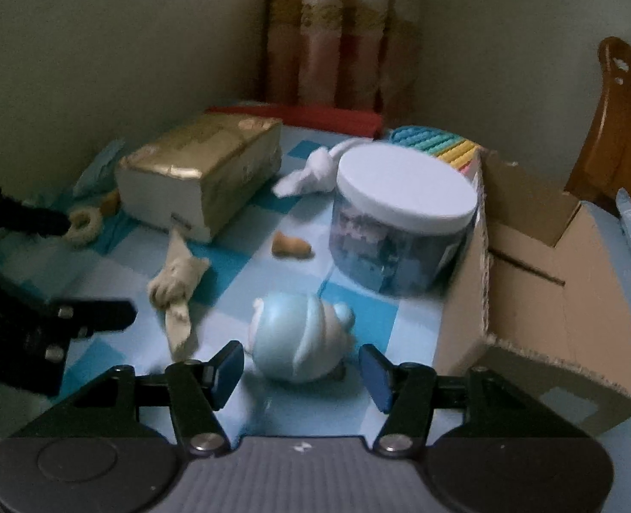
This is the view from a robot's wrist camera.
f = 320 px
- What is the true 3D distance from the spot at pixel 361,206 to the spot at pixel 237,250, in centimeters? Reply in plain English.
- The segment joining the spot at pixel 361,206 and the spot at pixel 237,250 has a length of 9.9cm.
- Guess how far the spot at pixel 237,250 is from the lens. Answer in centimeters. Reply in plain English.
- The camera is separated from the spot at pixel 237,250 by 22.9cm.
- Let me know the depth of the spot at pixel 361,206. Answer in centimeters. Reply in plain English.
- The spot at pixel 361,206 appears at a camera distance of 18.2cm.
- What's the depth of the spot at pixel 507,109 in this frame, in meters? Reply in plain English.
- Along the camera's viewing axis, the spot at pixel 507,109 is 0.851m out.
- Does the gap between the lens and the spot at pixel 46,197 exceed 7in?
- yep
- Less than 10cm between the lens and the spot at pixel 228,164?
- nope
